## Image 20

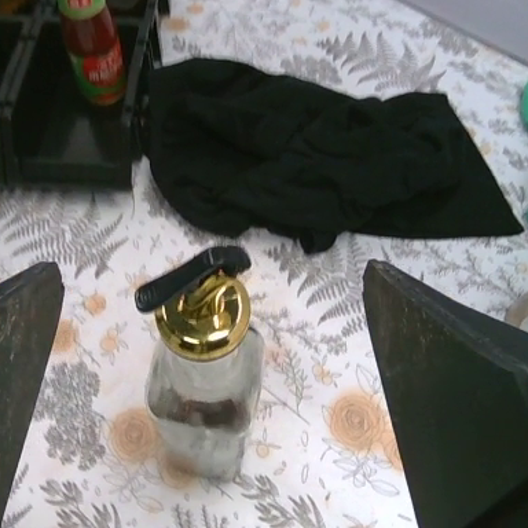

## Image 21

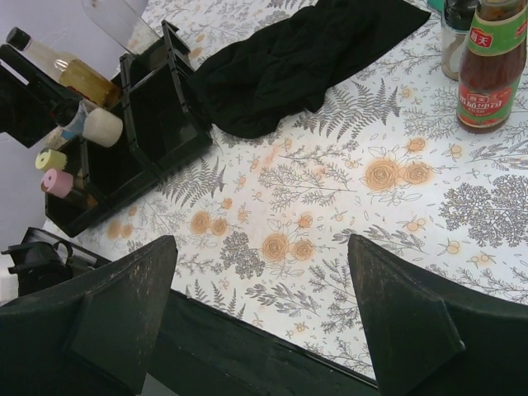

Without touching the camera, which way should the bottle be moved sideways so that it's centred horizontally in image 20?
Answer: right
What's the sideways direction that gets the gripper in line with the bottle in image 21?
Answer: right
